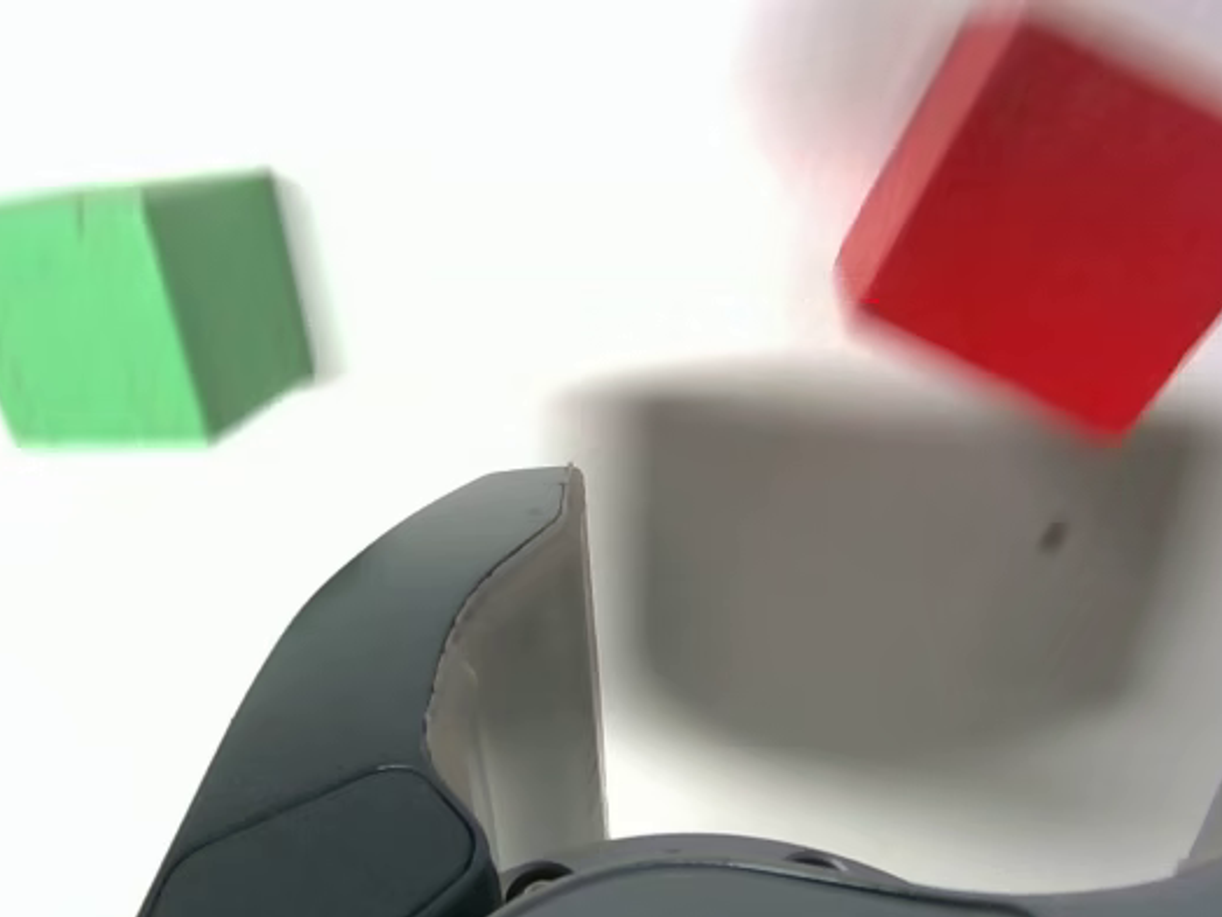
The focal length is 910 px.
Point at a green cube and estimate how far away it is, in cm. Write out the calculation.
Position in the image: (120, 306)
Endpoints: (103, 188), (146, 443)
Span in pixels = sqrt((146 - 103)**2 + (443 - 188)**2) = 259 px
True span ~ 4.0 cm
Depth = focal length * true span / span in pixels = 910 * 4.0 / 259 = 14.1 cm
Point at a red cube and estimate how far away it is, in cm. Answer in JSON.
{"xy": [1085, 220], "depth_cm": 10.7}
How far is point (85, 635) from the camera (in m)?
0.23
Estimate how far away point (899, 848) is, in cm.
21.3
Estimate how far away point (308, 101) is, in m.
0.16
